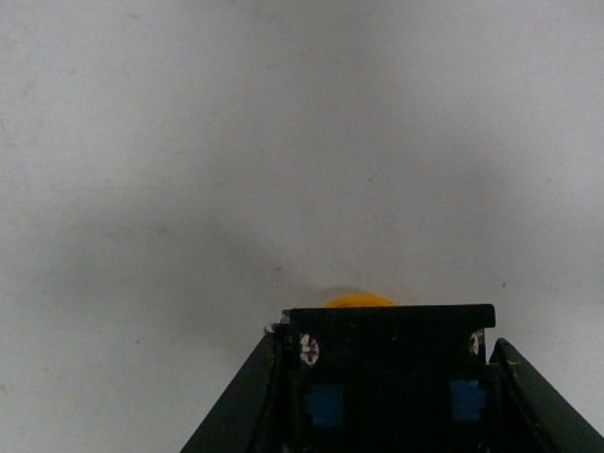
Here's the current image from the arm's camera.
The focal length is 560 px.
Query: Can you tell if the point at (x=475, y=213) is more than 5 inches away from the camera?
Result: yes
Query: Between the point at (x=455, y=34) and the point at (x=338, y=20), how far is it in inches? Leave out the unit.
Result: 1.5
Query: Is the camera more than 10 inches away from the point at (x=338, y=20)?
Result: no
